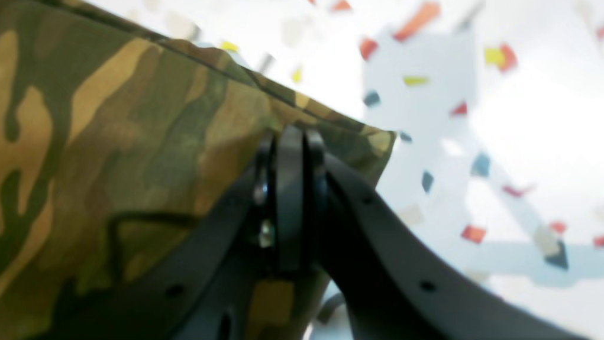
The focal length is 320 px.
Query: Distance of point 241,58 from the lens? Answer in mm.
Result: approx. 131 millimetres
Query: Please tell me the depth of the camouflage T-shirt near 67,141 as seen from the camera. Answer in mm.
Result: approx. 118 millimetres
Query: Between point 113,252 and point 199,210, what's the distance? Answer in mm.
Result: approx. 36 millimetres
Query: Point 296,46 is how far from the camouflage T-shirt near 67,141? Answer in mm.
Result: approx. 94 millimetres
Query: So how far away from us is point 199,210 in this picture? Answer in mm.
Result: approx. 118 millimetres
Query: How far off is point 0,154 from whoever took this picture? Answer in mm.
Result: approx. 119 millimetres
